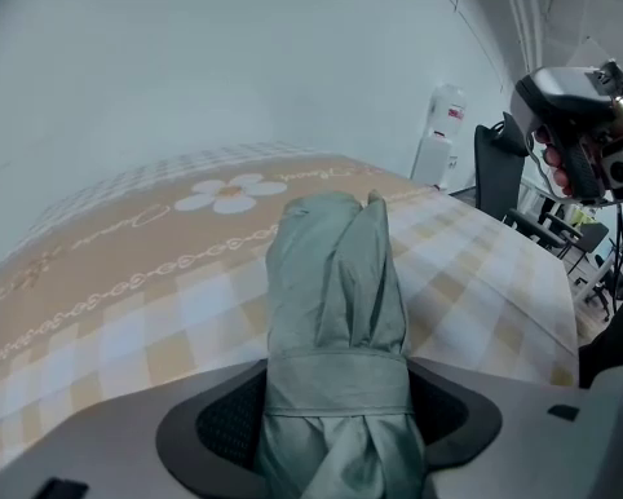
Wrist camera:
Find the distance between the umbrella at (340, 319) and the camera.
A: 0.086 metres B: 0.157 metres C: 0.047 metres
A: 0.086 metres

Find the distance between point (450, 310) and the camera.
A: 0.132 metres B: 0.071 metres
A: 0.132 metres

Find the distance between point (247, 217) and the camera.
A: 0.921 metres B: 0.474 metres C: 0.244 metres D: 1.787 metres
C: 0.244 metres

